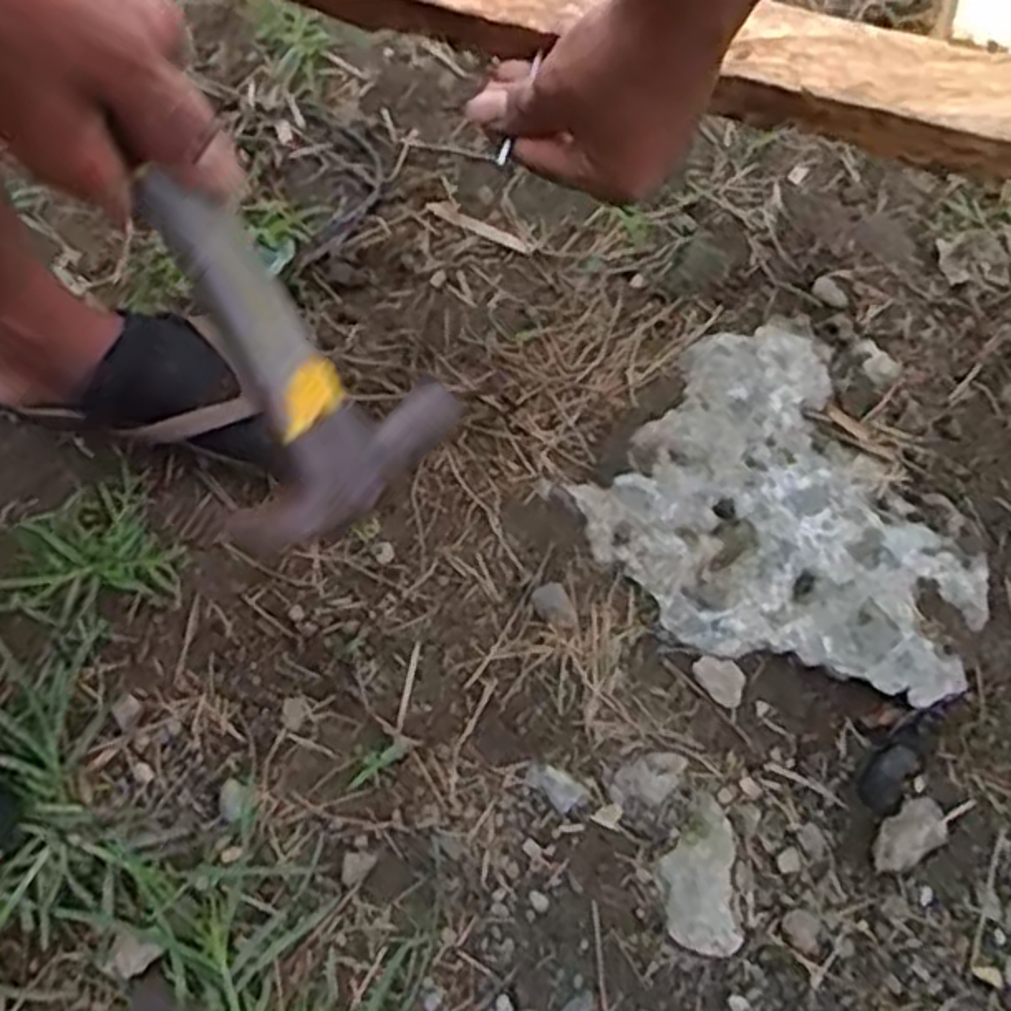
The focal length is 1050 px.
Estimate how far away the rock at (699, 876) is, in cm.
64.9
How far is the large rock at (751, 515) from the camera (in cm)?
70.9
